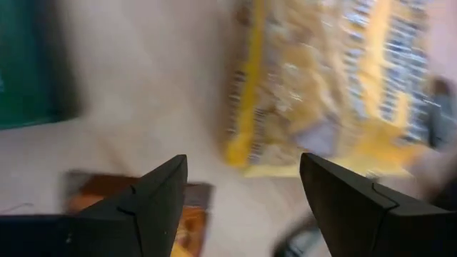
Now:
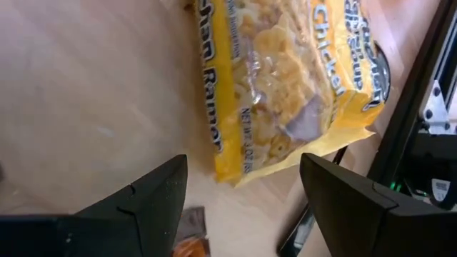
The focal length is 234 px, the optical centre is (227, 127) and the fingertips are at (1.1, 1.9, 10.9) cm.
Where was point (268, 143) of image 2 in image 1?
[276, 144]
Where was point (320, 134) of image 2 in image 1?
[335, 153]
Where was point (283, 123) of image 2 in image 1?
[294, 130]
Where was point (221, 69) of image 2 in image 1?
[250, 73]
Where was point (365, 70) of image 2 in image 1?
[404, 104]
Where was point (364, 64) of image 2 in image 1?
[404, 98]
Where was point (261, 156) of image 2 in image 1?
[267, 154]
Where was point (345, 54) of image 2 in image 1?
[377, 82]
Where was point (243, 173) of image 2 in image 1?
[249, 163]
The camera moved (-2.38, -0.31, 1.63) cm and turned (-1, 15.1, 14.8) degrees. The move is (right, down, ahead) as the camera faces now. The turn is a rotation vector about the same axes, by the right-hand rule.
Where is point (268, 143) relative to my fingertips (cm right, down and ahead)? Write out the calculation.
Same point in image 1: (276, 144)
Lens distortion: small
Corrected for the turn = (276, 144) rotated by (1, -15.1, -14.8) degrees = (216, 135)
Parallax in x = 216 - 268 = -52 px
Pixels from centre = 216 - 227 = -11 px
Depth = (focal length × move right - pixels from centre × move ahead) / parallax = (234 × (-2.38) - (-11) × 1.63) / (-52) = (-556.92 - (-17.93)) / (-52) = -538.99 / (-52) = 10.4 cm
Right of the camera = (x - centre x) × depth / focal length = (268 - 227) × 10.4 / 234 = 1.8 cm
Down from the camera = (y - centre y) × depth / focal length = (143 - 127) × 10.4 / 234 = 0.7 cm
Offset = (right, down, depth) - fingertips = (1.8, 0.7, 10.4) - (1.1, 1.9, 10.9) = (0.7, -1.2, -0.5) cm
Between the fingers? maybe
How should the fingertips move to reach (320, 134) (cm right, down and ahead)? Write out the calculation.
Same point in image 1: (335, 153)
Lens distortion: small
Corrected for the turn = (335, 153) rotated by (1, -15.1, -14.8) degrees = (270, 128)
Parallax in x = 270 - 320 = -50 px
Pixels from centre = 270 - 227 = 43 px
Depth = (focal length × move right - pixels from centre × move ahead) / parallax = (234 × (-2.38) - 43 × 1.63) / (-50) = (-556.92 - 70.09) / (-50) = -627.01 / (-50) = 12.5 cm
Right of the camera = (x - centre x) × depth / focal length = (320 - 227) × 12.5 / 234 = 5.0 cm
Down from the camera = (y - centre y) × depth / focal length = (134 - 127) × 12.5 / 234 = 0.4 cm
Offset = (right, down, depth) - fingertips = (5.0, 0.4, 12.5) - (1.1, 1.9, 10.9) = (3.9, -1.5, 1.6) cm
Between the fingers? no
